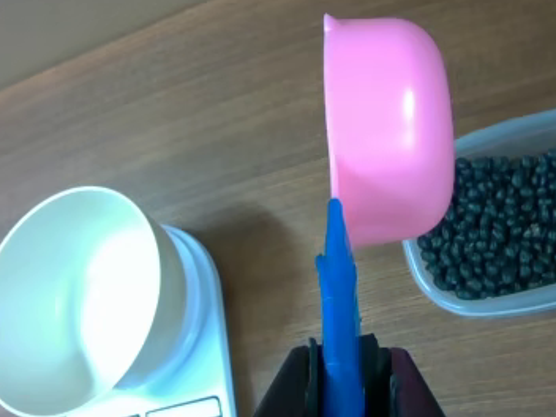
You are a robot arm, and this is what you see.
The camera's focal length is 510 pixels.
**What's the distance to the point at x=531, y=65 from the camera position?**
0.399 m

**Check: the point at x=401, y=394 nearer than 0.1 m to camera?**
yes

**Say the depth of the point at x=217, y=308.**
0.438 m

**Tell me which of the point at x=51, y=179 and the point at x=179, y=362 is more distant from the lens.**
the point at x=51, y=179

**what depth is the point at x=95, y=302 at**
0.468 m

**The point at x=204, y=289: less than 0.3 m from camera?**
no

